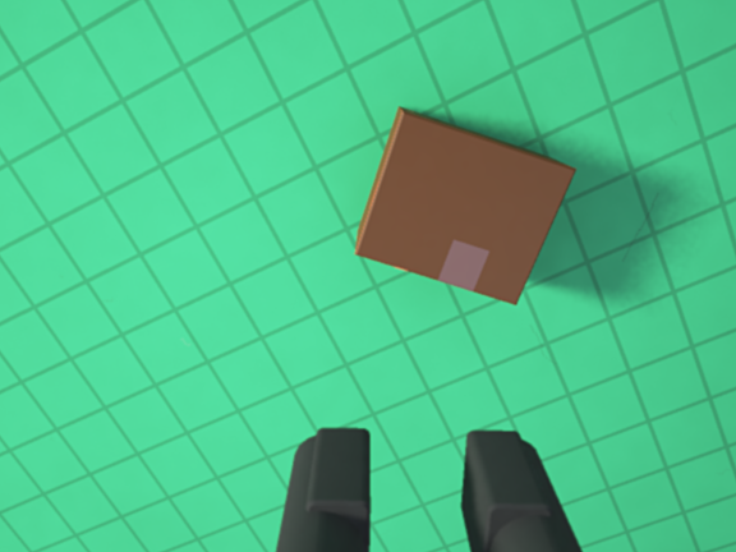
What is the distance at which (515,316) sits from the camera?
0.263 meters

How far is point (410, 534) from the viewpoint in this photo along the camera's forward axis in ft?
0.994

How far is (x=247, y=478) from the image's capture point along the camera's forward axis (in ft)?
0.962

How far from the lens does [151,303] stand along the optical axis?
26.3cm

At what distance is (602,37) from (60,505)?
1.105 ft

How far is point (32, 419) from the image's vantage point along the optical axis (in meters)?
0.284

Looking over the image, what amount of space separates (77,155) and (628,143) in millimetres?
228

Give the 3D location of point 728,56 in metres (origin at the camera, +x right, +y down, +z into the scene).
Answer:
(0.139, -0.085, 0.227)

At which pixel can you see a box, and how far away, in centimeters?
[460,206], 20.9 centimeters

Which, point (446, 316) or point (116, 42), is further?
point (446, 316)

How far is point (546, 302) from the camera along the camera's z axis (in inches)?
10.25

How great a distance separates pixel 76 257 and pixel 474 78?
0.617ft

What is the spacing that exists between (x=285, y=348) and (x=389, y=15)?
0.149 m

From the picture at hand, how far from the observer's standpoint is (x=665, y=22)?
22.3 cm

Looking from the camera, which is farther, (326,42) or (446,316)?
(446,316)

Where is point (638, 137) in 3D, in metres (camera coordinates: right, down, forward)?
(0.109, -0.056, 0.237)

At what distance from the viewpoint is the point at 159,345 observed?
270mm
